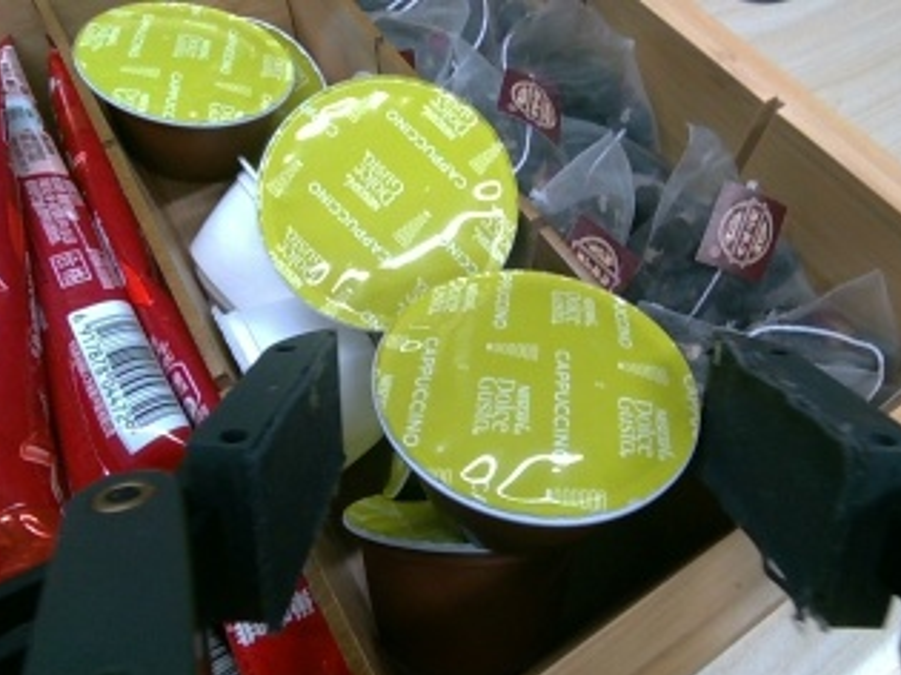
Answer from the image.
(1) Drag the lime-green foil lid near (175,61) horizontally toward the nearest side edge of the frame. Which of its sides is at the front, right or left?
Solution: left
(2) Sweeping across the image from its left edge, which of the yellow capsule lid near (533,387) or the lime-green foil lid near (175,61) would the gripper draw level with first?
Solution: the lime-green foil lid
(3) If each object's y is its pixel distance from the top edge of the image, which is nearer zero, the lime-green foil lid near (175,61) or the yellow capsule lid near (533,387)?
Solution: the lime-green foil lid
